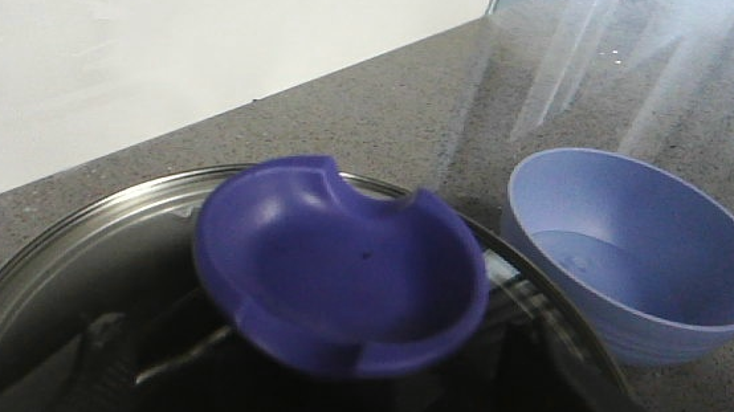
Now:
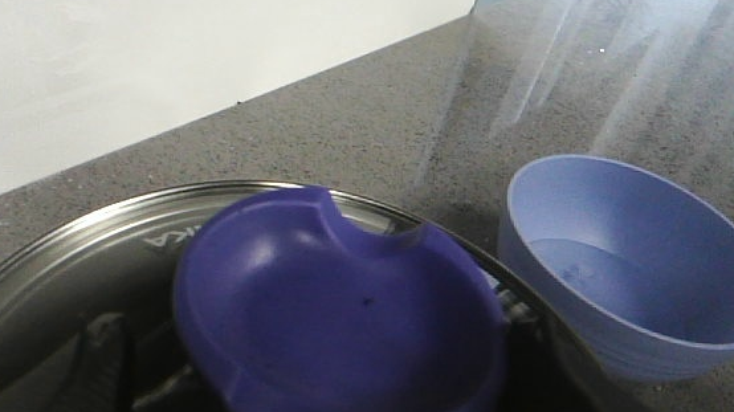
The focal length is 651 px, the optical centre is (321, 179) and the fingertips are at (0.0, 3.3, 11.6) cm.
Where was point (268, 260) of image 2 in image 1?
[277, 218]
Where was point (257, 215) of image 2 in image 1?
[268, 178]
